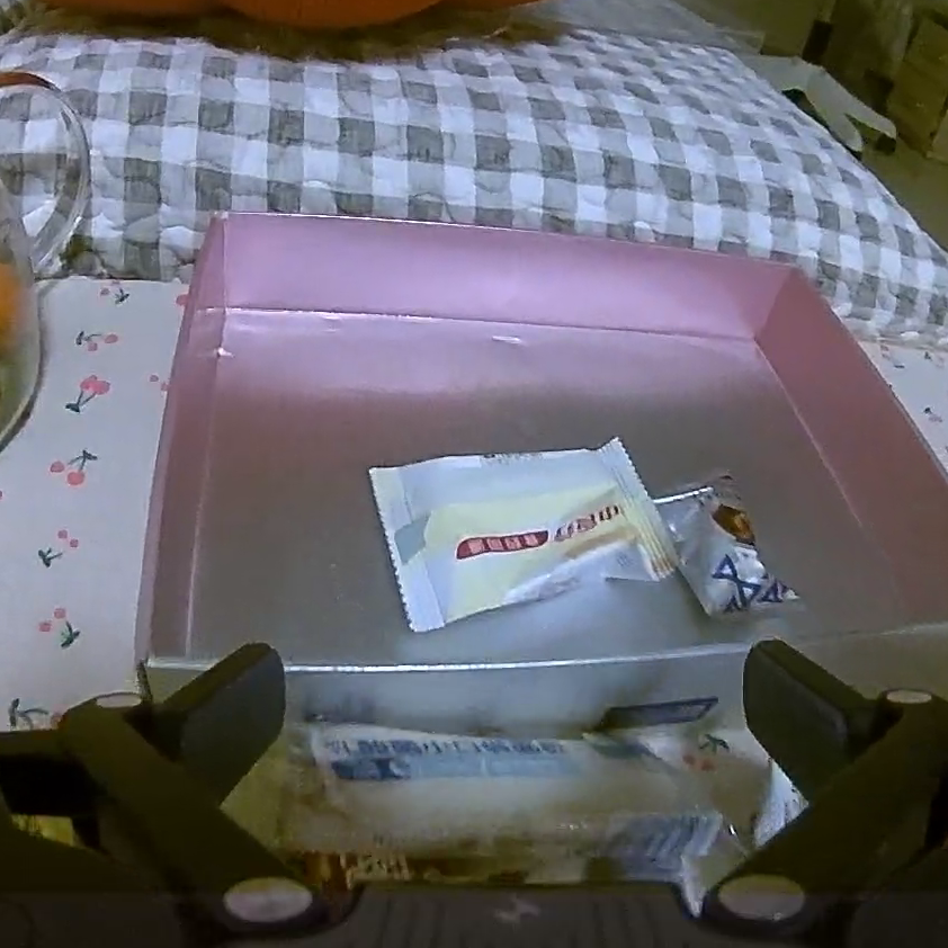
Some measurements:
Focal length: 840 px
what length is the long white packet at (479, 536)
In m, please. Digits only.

0.082

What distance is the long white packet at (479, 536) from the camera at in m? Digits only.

0.242

